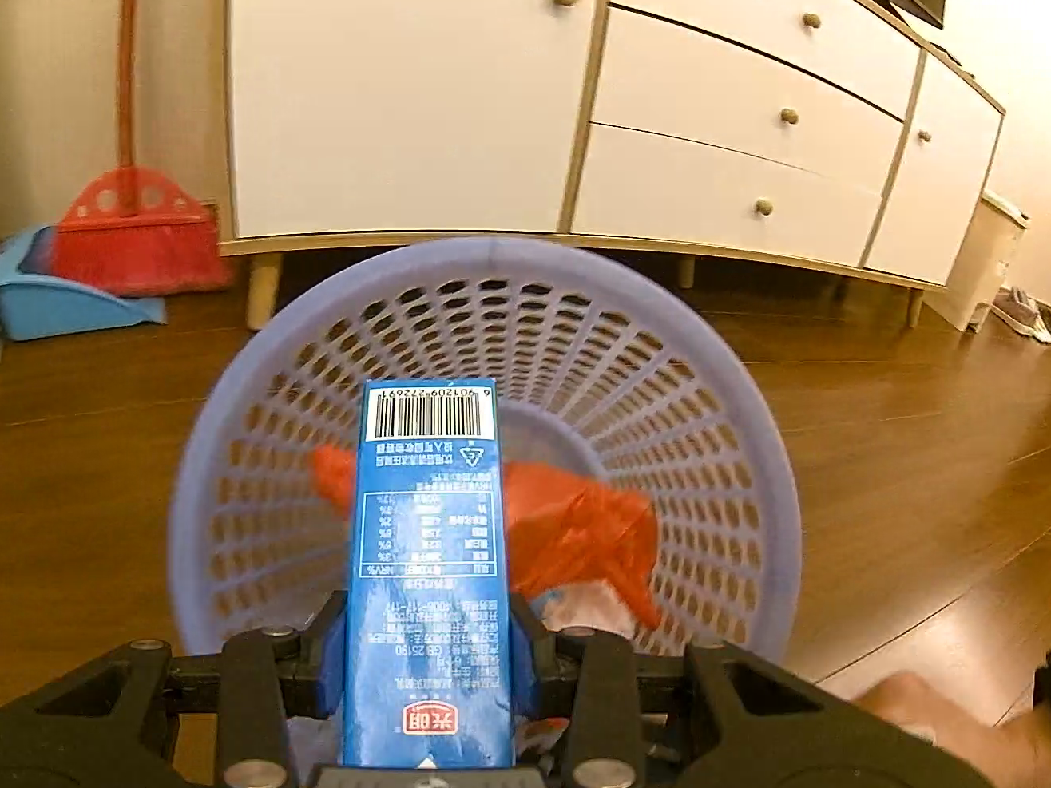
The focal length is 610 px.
the barcode @ <403, 409> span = 3.0 centimeters
closer one (the barcode @ <403, 409>, the red broom @ <132, 236>) = The barcode
farther from lens, the dustpan @ <35, 305> or the blue carton @ <430, 669> = The dustpan
the dustpan @ <35, 305>–the blue carton @ <430, 669> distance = 73.6 centimeters
